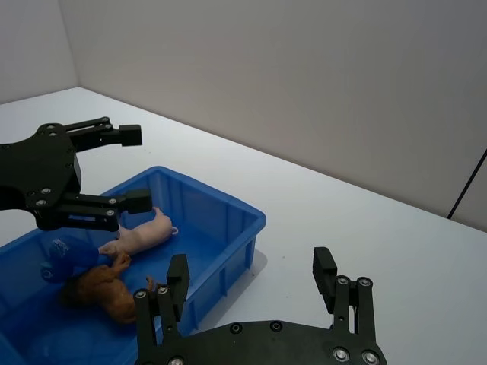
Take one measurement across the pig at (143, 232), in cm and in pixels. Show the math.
True size ≈ 8.5 cm
Opposite edges: (104, 255), (169, 218)
Size in pixels = √((169 − 104)² + (255 − 218)²) = 75 px
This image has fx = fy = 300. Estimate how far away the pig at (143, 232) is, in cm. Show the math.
Depth = focal length × true size / size in pixels = 300 × 8.5 / 75 = 34.0 cm
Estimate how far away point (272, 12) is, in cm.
46.9
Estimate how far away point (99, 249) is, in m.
0.33
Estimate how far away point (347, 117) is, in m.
0.47
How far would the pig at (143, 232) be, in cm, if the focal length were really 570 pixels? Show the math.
Depth = focal length × true size / size in pixels = 570 × 8.5 / 75 = 64.6 cm
